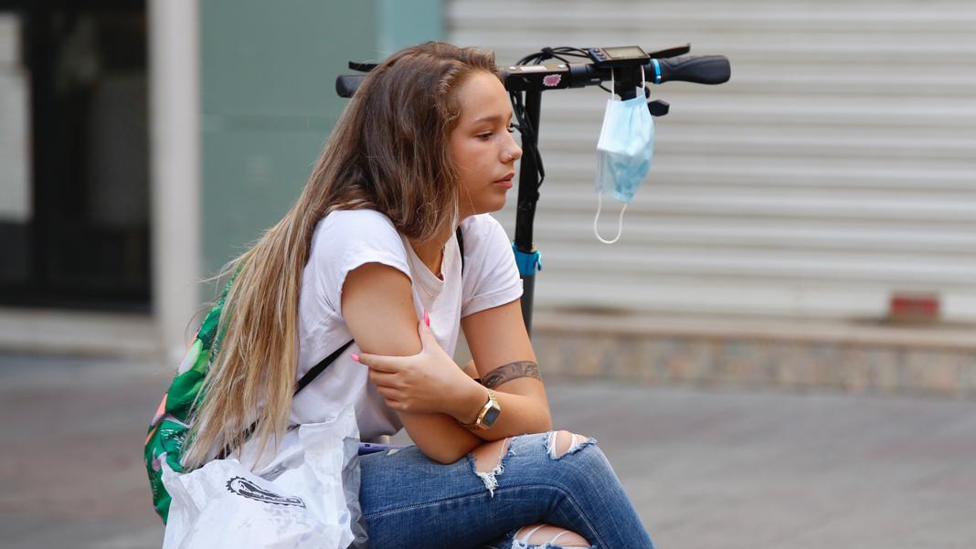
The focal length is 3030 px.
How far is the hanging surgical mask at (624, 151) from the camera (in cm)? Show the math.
Edge pixels: (614, 85), (605, 244)
Physical size ≈ 32.6 cm
Apparent size = sqrt((614 - 605)^2 + (244 - 85)^2) = 159 px
Distance from the camera = focal length * physical size / apparent size = 3030 * 32.6 / 159 = 621.2 cm
